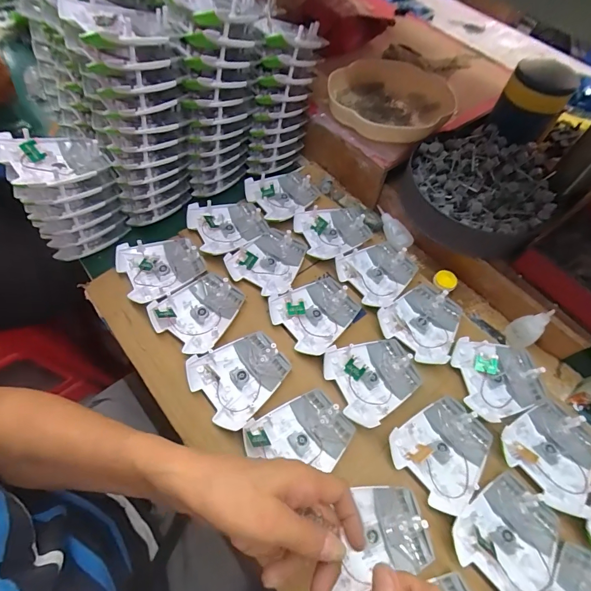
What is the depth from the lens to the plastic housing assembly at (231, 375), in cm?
42.5
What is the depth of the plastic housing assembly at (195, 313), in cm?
46.7
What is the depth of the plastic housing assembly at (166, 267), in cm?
49.7
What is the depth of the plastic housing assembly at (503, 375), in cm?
43.8
